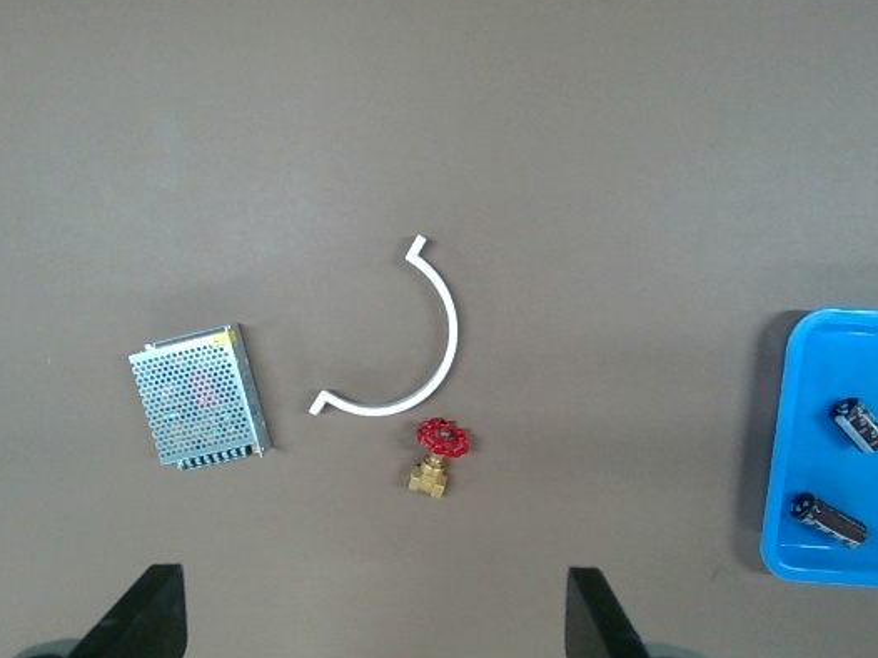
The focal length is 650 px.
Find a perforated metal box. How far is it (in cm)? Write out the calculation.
Position in the image: (194, 379)
Edges: (183, 338), (216, 463)
Span in the image = √((216 − 183)² + (463 − 338)²) = 129 px
Real span ≈ 12.4 cm
Depth = focal length × real span ÷ span in the image = 650 × 12.4 ÷ 129 = 62.5 cm
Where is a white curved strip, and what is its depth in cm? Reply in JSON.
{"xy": [413, 258], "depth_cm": 60.0}
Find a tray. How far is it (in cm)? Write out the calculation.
Position in the image: (875, 358)
Edges: (852, 309), (852, 583)
Span in the image = 583 − 309 = 274 px
Real span ≈ 26.2 cm
Depth = focal length × real span ÷ span in the image = 650 × 26.2 ÷ 274 = 62.2 cm
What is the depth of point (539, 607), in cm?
66.2
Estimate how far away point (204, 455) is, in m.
0.623
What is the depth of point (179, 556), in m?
0.669
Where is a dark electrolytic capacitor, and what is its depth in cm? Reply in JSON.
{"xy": [808, 508], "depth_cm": 60.4}
